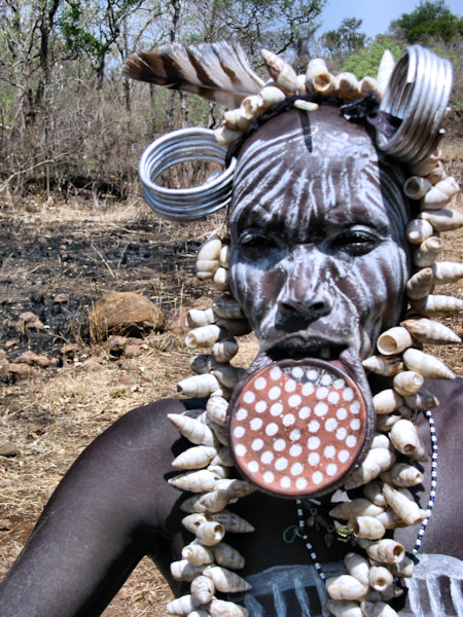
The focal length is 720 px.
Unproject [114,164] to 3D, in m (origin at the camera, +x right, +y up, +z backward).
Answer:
(-1.87, 2.31, -11.50)

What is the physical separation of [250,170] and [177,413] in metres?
0.55

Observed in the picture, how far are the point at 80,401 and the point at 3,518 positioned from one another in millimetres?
1150

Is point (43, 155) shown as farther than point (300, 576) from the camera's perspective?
Yes

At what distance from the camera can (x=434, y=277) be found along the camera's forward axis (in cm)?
140

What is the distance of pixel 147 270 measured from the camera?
702cm

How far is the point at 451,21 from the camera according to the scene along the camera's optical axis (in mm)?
28297

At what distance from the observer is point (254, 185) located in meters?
1.40

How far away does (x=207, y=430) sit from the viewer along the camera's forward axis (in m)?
1.46

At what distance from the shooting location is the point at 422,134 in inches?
51.1

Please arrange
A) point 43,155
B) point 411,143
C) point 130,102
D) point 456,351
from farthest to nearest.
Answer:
point 130,102 > point 43,155 > point 456,351 > point 411,143

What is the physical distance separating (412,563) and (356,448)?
27cm

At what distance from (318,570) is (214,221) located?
7148 millimetres

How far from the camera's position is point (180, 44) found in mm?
1644

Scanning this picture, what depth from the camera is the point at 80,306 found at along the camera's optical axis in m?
5.80

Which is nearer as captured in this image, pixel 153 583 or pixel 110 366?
pixel 153 583

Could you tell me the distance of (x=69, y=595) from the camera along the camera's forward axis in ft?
4.62

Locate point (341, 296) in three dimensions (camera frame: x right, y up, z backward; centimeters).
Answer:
(20, 2, -132)

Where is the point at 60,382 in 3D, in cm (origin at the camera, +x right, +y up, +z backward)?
(-110, -47, -460)

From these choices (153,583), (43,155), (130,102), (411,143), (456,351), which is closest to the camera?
(411,143)

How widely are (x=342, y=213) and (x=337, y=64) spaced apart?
2152cm

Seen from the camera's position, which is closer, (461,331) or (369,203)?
(369,203)

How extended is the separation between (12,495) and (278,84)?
8.88ft
